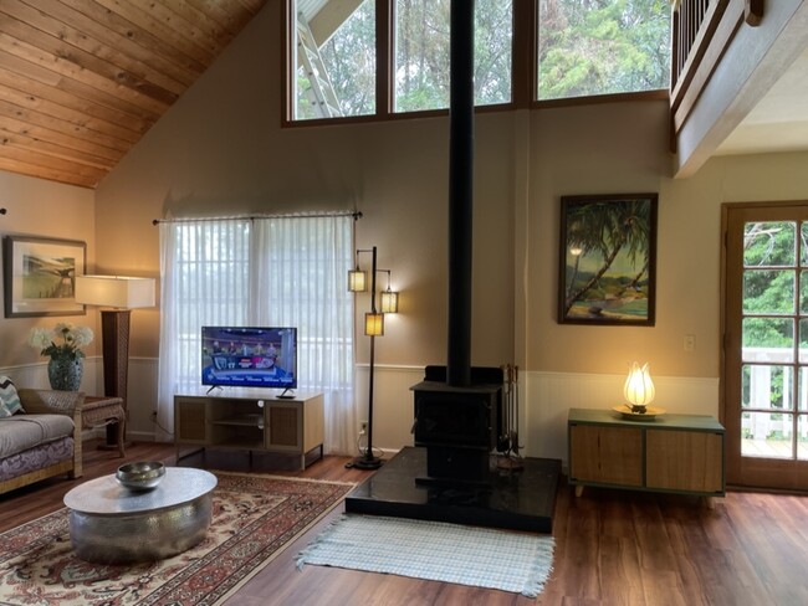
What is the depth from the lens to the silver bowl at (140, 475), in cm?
316.4
